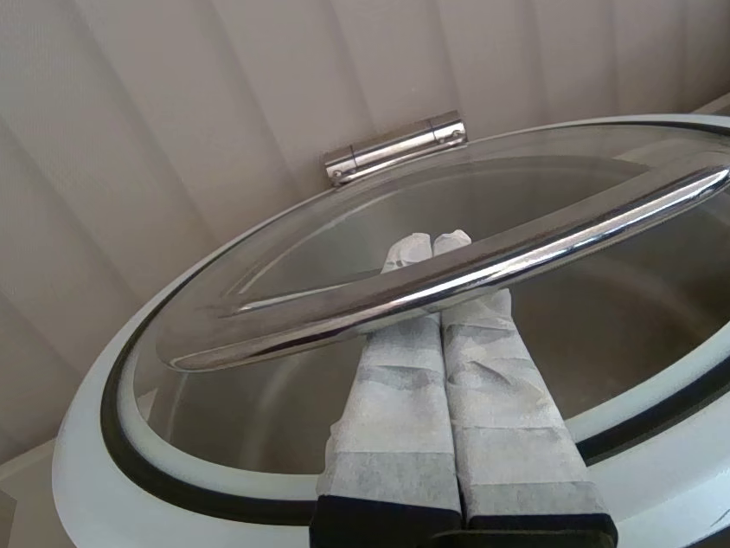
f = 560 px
Camera distance of the spot at pixel (719, 67)? Use centimetres. Answer in a sentence. Along the camera's viewing axis, the spot at pixel (719, 67) is 53.6 cm out.
how far away is the spot at pixel (1, 35) from the spot at pixel (34, 352)
Use centimetres. Answer in a sentence. Between the spot at pixel (34, 352) and the spot at pixel (1, 35), the distance is 23.8 cm.
does the camera sit more than 20 cm from the spot at pixel (1, 35) yes
